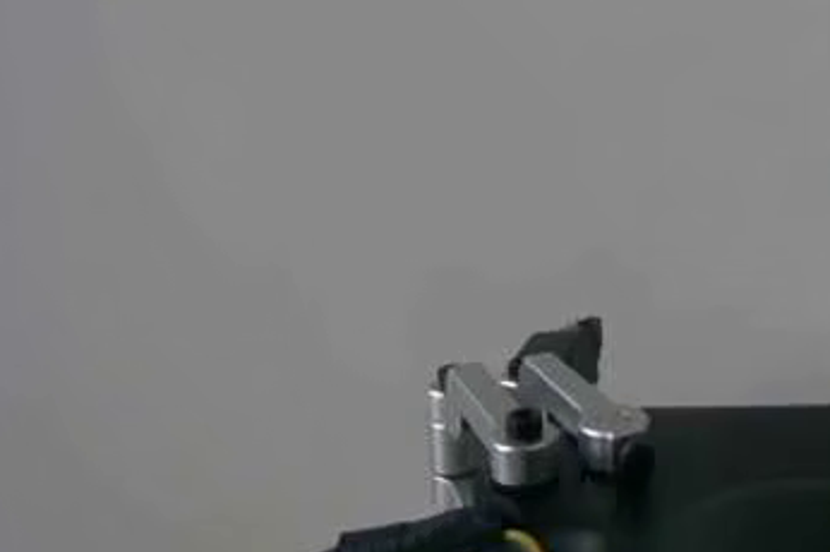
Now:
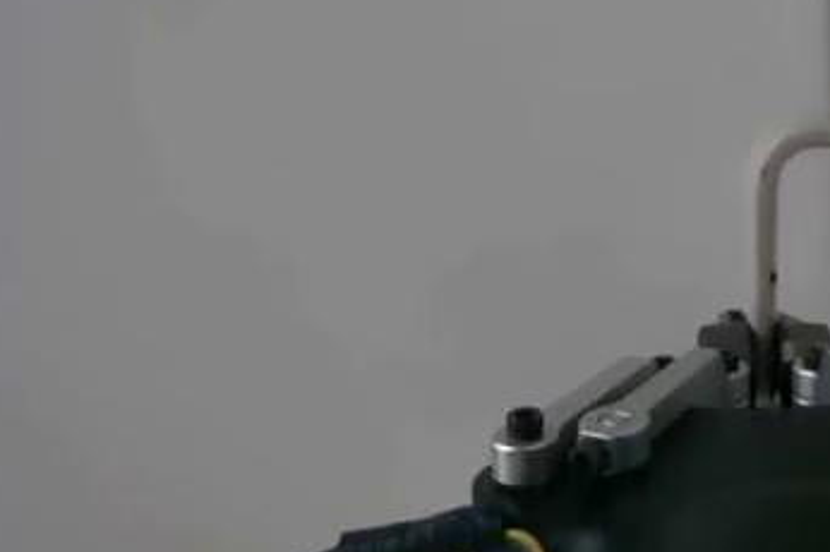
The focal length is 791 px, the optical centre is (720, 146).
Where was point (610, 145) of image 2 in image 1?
[643, 188]
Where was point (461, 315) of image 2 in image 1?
[493, 355]
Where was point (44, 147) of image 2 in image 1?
[96, 184]
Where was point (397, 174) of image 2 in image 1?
[435, 214]
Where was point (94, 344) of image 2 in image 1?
[130, 379]
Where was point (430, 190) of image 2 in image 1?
[467, 231]
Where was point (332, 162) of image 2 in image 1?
[373, 201]
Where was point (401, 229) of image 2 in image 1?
[437, 268]
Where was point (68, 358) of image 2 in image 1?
[103, 394]
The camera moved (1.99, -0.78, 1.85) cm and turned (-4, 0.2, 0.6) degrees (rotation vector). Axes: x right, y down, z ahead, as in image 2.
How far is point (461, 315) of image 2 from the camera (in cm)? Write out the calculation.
Match in image 1: (493, 355)
Lens distortion: small
Corrected for the turn = (493, 355) rotated by (4, -0.2, -0.6) degrees = (496, 299)
Disparity in x = 496 − 461 = 35 px
Pixels from centre = 496 − 720 = -224 px
Depth = (focal length × move right − pixels from centre × move ahead) / disparity = (791 × 1.99 − (-224) × 1.85) / 35 = (1574.09 − (-414.4)) / 35 = 1988.49 / 35 = 56.8 cm
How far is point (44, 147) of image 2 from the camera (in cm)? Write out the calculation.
Match in image 1: (96, 184)
Lens distortion: too large to triangulate
Estimated depth ≈ 55.4 cm
